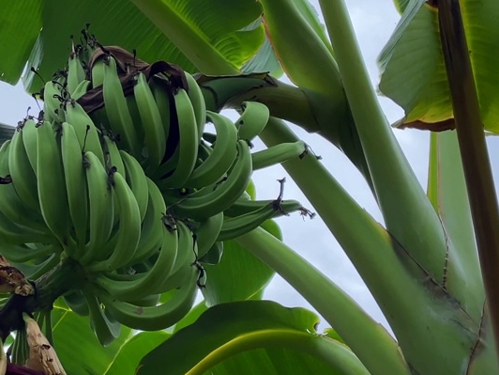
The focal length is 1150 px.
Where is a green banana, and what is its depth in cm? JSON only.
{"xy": [74, 180], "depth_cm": 114.9}
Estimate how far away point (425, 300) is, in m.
1.51
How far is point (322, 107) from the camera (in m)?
1.67
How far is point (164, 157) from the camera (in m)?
1.31
